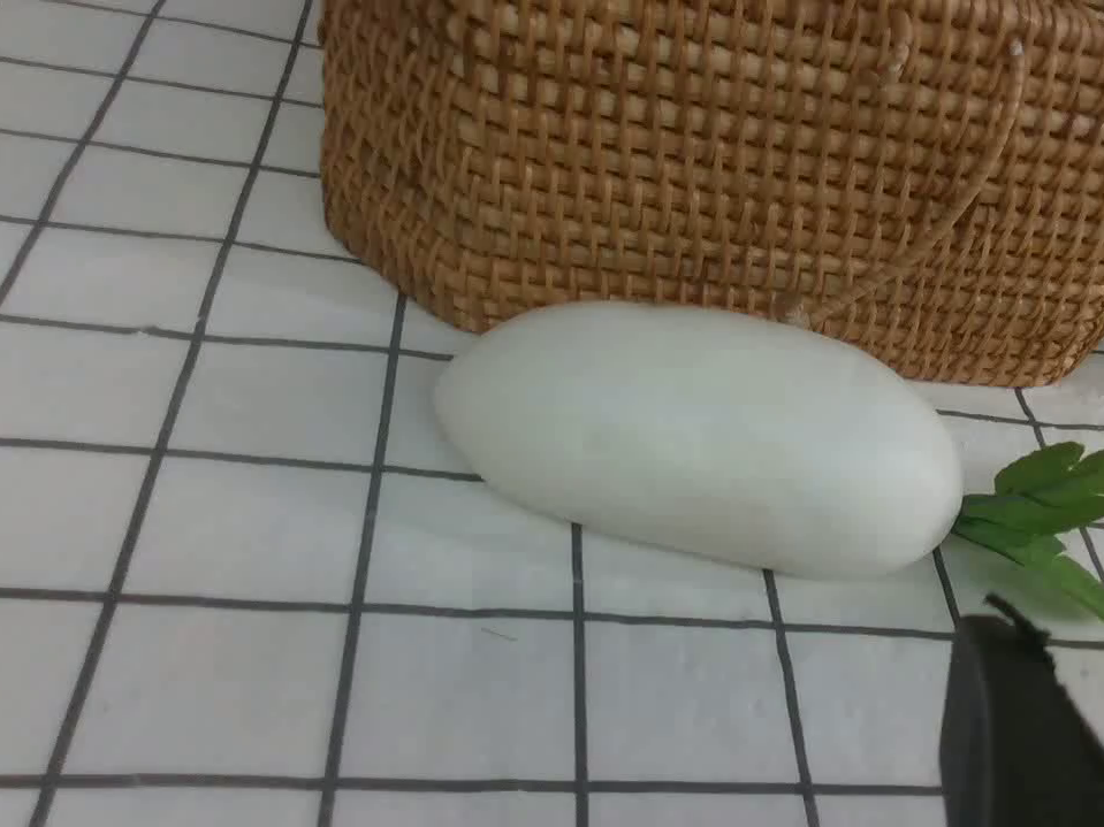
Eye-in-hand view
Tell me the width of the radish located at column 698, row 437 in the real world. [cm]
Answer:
Around 5.7 cm, I'd say.
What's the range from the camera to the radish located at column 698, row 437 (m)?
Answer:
0.225 m from the camera.
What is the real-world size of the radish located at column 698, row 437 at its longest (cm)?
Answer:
I'd put the radish located at column 698, row 437 at 12.6 cm.
